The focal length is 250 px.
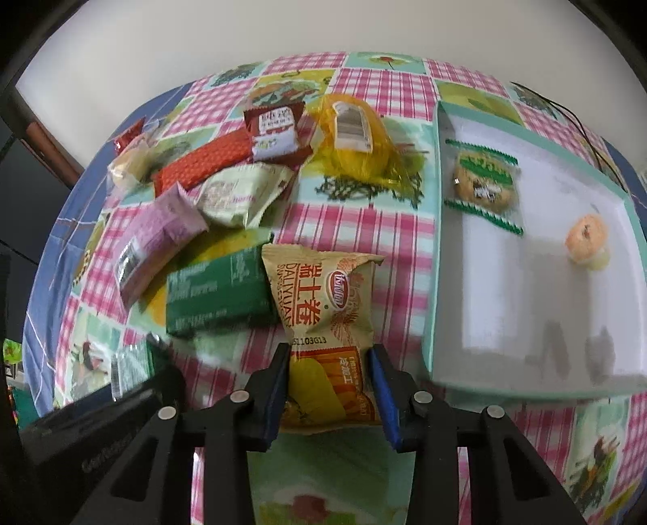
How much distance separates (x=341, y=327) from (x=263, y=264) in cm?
5.9

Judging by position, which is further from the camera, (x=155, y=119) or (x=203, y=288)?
(x=155, y=119)

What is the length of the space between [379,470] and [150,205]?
8.95 inches

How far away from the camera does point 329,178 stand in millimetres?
178

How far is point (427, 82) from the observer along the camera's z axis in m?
0.214

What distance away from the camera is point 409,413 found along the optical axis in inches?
2.73

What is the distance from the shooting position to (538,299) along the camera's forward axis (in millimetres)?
124

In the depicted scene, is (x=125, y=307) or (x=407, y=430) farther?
(x=125, y=307)

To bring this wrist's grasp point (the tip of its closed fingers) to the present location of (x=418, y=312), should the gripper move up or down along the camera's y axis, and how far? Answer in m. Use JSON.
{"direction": "up", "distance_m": 0.020}

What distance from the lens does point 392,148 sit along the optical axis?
0.147m

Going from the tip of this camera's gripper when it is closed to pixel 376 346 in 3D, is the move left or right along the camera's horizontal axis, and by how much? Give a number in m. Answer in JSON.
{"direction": "right", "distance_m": 0.021}

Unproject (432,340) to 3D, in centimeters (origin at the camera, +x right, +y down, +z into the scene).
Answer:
(4.6, 2.5, 10.1)

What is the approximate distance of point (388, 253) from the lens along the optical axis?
0.498 ft

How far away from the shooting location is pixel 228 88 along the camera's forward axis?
0.267m

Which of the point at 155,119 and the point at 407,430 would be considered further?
the point at 155,119

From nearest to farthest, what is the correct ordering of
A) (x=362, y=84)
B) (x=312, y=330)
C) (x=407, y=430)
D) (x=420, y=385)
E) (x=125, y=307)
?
(x=407, y=430) < (x=312, y=330) < (x=420, y=385) < (x=125, y=307) < (x=362, y=84)

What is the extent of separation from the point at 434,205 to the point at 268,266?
12.2cm

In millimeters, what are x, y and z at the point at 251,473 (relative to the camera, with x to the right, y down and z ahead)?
(-45, 111, 110)

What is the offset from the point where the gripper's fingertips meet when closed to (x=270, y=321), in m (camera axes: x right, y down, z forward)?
(-0.034, -0.015, 0.011)

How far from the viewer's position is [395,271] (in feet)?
0.483

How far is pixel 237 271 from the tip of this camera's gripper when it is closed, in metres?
0.068

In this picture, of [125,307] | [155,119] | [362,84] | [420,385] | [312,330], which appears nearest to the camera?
[312,330]

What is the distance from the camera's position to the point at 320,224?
0.541 ft

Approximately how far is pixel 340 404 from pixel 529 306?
136 millimetres

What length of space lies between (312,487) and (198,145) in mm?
330

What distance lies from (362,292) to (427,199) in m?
0.098

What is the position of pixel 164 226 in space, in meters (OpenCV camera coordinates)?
(-0.111, -0.039, 0.140)
